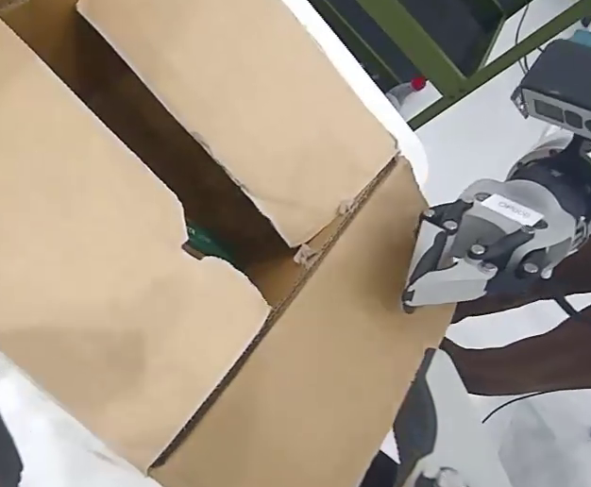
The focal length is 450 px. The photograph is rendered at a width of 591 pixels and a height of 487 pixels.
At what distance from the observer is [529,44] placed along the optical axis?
39.93 inches

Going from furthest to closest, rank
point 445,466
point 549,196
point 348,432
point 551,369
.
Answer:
point 551,369 → point 549,196 → point 348,432 → point 445,466

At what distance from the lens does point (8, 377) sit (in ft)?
0.997

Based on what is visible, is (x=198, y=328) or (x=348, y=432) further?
(x=348, y=432)

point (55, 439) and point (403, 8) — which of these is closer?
point (55, 439)

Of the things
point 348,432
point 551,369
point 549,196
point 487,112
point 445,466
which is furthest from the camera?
point 487,112

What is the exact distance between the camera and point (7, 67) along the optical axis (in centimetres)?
21.7

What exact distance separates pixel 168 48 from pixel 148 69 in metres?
0.021

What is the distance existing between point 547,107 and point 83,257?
260mm

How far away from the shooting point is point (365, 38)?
1.490 m

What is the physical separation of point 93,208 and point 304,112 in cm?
17.0

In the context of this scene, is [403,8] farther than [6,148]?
Yes

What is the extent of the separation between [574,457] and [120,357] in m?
2.103

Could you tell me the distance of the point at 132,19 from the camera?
287mm

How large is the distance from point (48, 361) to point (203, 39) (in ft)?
0.744

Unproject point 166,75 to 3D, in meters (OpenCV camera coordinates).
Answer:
(-0.079, -0.104, 0.289)

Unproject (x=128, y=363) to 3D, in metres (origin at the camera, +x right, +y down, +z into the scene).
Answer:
(-0.081, 0.058, 0.209)

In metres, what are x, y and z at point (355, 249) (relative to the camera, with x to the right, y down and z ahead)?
(0.039, 0.005, 0.317)

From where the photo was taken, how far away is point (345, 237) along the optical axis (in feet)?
1.035

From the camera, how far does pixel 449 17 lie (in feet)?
4.054

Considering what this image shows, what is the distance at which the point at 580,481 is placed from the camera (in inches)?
69.64

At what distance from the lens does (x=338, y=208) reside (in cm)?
33.0

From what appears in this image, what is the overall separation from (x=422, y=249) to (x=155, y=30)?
215 millimetres
